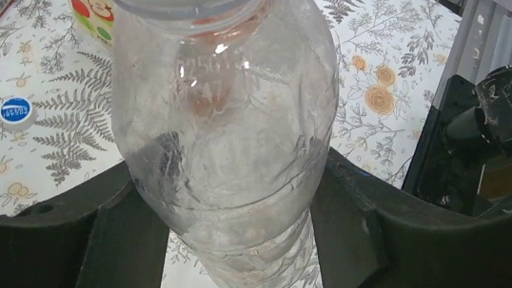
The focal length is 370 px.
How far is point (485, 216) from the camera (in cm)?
42.4
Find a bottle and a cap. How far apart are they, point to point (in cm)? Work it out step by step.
Bottle: at (226, 80), depth ≈ 7.0 cm
Cap: at (18, 113), depth ≈ 34.6 cm
Difference in the image plane ≈ 20.9 cm
Depth difference = 34.6 - 7.0 = 27.6 cm
Total distance = sqrt(difference in the image plane^2 + depth difference^2) = sqrt(20.9^2 + 27.6^2) = 34.6 cm
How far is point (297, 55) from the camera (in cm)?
7.9
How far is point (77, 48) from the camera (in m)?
0.407
